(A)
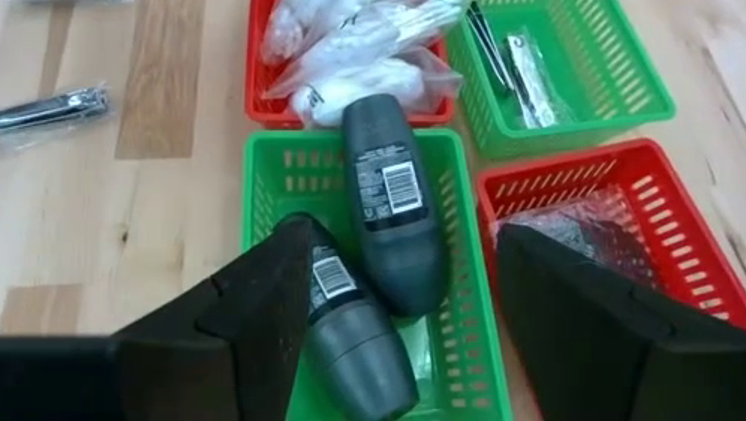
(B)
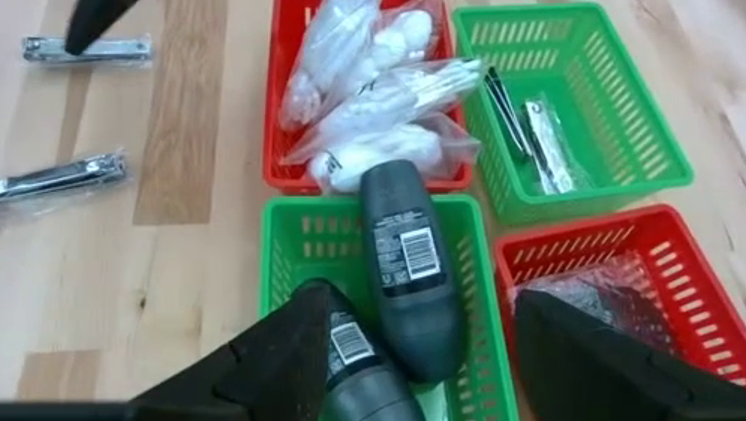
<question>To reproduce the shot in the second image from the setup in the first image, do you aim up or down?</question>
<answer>up</answer>
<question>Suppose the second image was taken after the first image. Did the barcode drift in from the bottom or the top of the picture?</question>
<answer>the top</answer>
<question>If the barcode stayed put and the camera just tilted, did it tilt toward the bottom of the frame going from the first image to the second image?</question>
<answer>no</answer>
